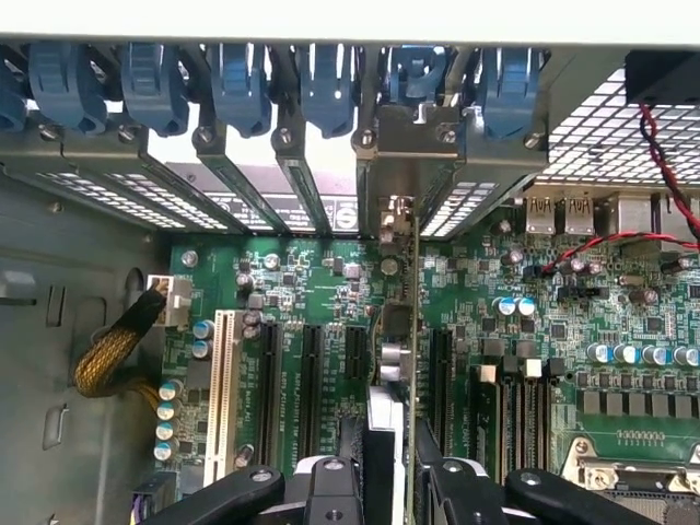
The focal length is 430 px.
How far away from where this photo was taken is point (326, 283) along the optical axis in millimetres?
215

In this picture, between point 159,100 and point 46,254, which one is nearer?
point 159,100

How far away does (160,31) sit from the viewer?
0.224 ft

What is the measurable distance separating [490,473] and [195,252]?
178 millimetres

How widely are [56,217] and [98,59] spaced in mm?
71

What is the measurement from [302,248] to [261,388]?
0.07 m

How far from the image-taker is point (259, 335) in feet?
0.69

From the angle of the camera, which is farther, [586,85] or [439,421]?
[439,421]

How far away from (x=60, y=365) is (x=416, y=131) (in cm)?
14.7

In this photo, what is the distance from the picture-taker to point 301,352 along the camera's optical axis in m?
0.21

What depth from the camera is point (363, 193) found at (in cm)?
13.9

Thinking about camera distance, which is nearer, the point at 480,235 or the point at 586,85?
the point at 586,85

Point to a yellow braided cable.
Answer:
(109, 349)

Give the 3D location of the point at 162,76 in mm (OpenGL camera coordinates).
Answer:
(-42, 43, -96)

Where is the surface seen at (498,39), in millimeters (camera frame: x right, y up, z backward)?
(23, 36, -67)

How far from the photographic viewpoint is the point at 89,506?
0.565ft

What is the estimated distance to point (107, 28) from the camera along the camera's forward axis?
6.8 cm

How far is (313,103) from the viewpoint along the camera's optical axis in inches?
3.81

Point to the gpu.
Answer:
(399, 329)
